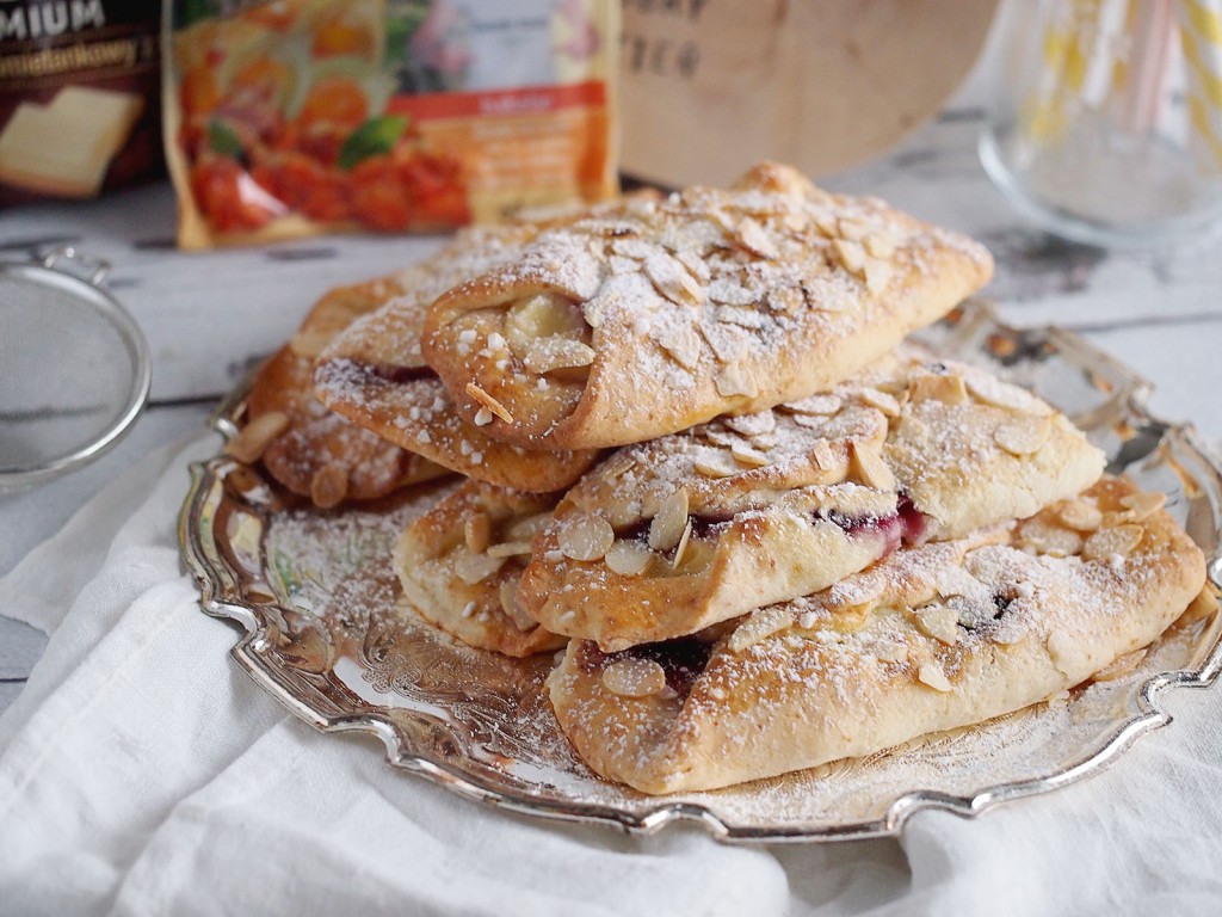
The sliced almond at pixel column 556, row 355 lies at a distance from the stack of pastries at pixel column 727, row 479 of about 4.6 cm.
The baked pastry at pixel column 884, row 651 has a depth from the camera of 40.2 cm.
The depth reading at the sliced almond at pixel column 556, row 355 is 42.3 cm.
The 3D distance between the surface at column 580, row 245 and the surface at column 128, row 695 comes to 14.1 cm.
